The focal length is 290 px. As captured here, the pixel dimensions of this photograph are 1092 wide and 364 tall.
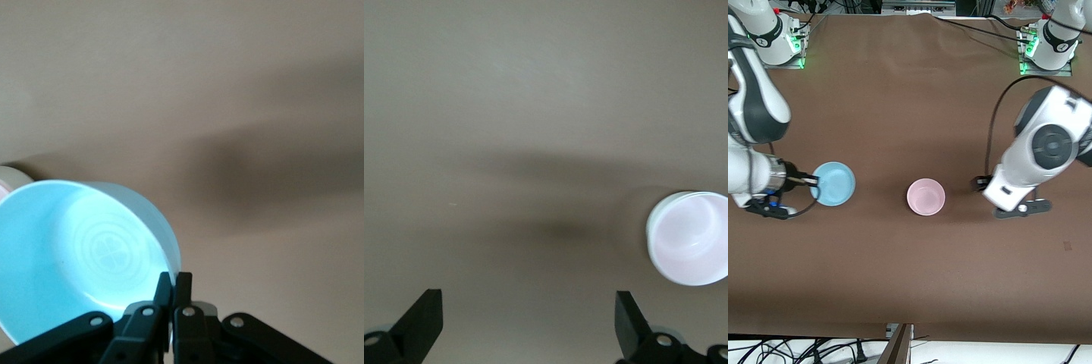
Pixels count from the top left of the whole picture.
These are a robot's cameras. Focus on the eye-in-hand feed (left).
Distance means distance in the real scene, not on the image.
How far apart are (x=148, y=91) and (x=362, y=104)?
206 mm

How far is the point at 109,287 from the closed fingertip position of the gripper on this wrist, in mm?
62

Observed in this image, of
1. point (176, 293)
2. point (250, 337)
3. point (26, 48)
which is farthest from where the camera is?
point (26, 48)

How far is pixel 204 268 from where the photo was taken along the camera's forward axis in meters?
0.378

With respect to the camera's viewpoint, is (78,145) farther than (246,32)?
Yes

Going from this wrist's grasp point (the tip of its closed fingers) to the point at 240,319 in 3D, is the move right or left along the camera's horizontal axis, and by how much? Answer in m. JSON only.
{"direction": "right", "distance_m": 0.024}

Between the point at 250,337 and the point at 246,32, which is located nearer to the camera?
the point at 250,337

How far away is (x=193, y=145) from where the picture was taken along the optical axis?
31.5cm

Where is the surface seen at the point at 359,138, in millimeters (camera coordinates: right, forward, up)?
(170, 270, 42)

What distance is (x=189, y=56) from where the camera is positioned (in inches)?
11.02

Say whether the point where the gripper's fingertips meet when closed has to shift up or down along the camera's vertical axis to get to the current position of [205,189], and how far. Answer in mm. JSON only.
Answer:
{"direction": "up", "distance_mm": 52}

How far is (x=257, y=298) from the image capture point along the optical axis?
378 mm

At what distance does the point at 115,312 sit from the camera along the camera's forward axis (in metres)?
0.202

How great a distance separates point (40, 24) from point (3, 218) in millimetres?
231

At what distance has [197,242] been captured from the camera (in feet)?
1.198

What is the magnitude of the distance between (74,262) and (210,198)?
0.174 meters

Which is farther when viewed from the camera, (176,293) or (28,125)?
(28,125)

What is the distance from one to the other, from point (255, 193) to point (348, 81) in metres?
0.139

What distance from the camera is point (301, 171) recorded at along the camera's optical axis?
0.297 metres

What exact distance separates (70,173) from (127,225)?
0.208 meters

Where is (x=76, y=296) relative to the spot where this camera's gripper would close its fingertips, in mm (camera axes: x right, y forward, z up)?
(-69, 37, -17)

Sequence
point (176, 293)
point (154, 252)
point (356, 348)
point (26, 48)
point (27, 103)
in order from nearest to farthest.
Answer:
point (176, 293) < point (154, 252) < point (26, 48) < point (27, 103) < point (356, 348)

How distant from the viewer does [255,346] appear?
0.312 feet

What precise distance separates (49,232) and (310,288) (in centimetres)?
30.7

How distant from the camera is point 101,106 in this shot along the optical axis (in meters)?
0.323

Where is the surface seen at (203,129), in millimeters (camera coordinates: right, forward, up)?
(23, 305, 55)

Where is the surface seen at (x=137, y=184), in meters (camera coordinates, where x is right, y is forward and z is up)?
(-0.053, 0.352, -0.002)
